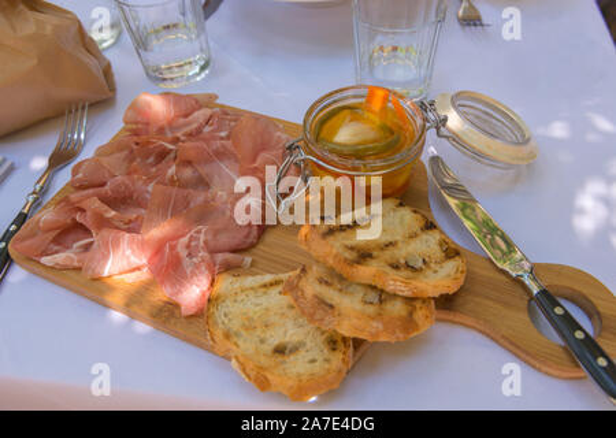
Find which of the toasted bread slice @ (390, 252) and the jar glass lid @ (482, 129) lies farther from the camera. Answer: The jar glass lid
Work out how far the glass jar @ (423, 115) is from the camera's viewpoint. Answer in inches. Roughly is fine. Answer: 20 inches
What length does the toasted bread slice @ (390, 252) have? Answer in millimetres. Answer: 110 millimetres
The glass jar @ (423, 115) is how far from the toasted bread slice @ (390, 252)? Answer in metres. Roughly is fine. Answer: 0.10 metres
